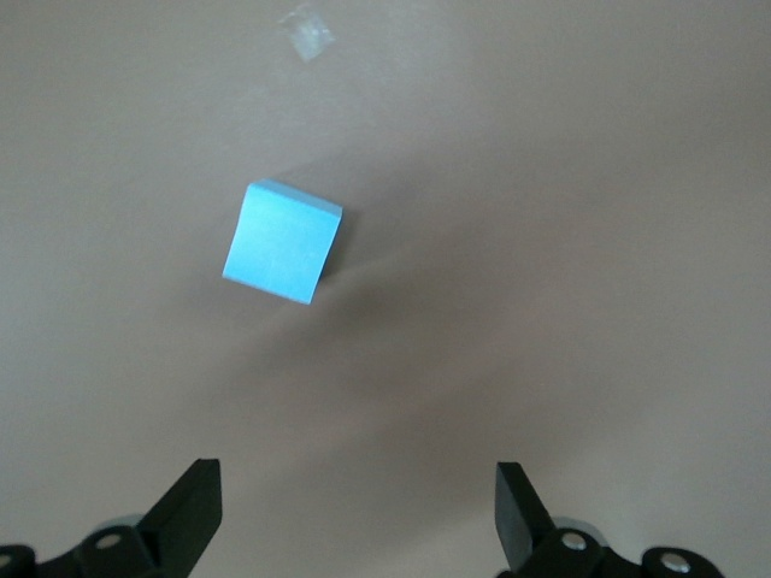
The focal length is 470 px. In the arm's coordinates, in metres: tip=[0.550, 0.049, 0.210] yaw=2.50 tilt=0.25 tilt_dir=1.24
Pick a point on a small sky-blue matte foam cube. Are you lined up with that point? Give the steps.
Small sky-blue matte foam cube: pixel (287, 225)
Going straight down, the gripper lands at: (354, 288)
Error right in the picture: about -0.039 m
Error up in the picture: about 0.061 m
Picture right, in the arm's axes = (cos(yaw), sin(yaw)) = (cos(2.50), sin(2.50)) = (-0.801, 0.598)
Picture up, in the arm's axes = (-sin(yaw), cos(yaw)) = (-0.598, -0.801)
Move = error right * picture right + error up * picture up = -0.039 * (-0.801, 0.598) + 0.061 * (-0.598, -0.801) = (-0.005, -0.072) m
Goal = tip + move = (0.550, 0.049) + (-0.005, -0.072) = (0.545, -0.023) m
Length of the move = sqrt((-0.005)^2 + (-0.072)^2) = 0.072 m
Lined up (within 0.02 m)? 0.072 >= 0.02, so no
